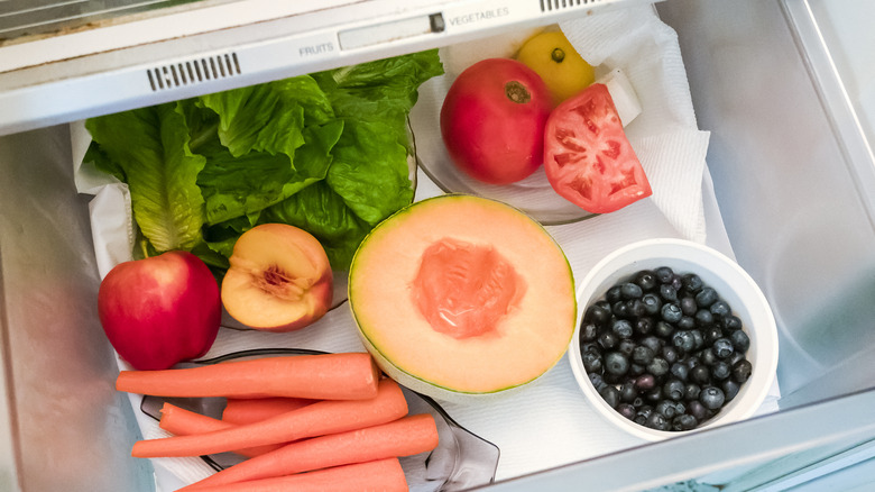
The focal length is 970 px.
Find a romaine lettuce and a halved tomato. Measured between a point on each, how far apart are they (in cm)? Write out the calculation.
Romaine lettuce: at (270, 158), depth ≈ 61.7 cm
Halved tomato: at (592, 154), depth ≈ 63.9 cm
Gap in the image plane ≈ 20.8 cm
Depth gap = 63.9 − 61.7 = 2.2 cm
Straight-line distance = √(gap in the image plane² + depth gap²) = √(20.8² + 2.2²) = 20.9 cm
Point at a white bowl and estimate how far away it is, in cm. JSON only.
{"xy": [712, 278], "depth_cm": 63.3}
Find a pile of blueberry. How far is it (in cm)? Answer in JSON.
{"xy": [665, 349], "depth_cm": 62.6}
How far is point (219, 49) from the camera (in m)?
0.46
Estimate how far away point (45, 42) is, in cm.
45.8
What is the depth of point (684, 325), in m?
0.63
